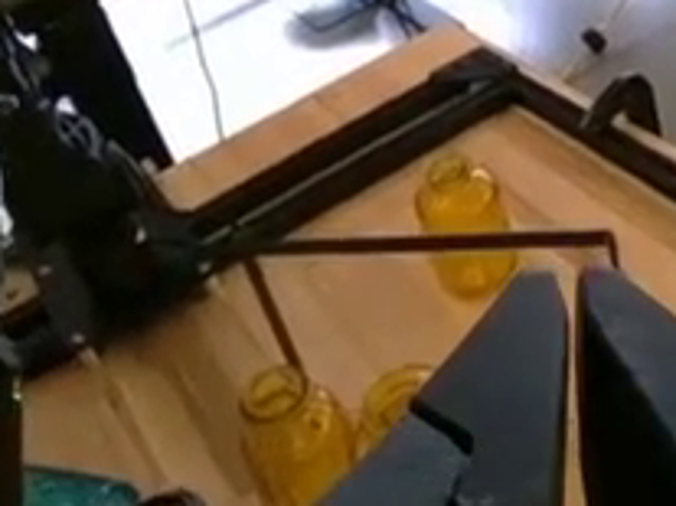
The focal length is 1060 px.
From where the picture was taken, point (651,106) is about 86.2 cm away.
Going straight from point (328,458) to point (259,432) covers 3.6 cm.
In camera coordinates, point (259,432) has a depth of 54.3 cm.
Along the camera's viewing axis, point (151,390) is 80.5 cm out.
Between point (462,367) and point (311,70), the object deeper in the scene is point (311,70).
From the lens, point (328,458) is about 54.5 cm away.
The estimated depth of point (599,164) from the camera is 83.9 cm.
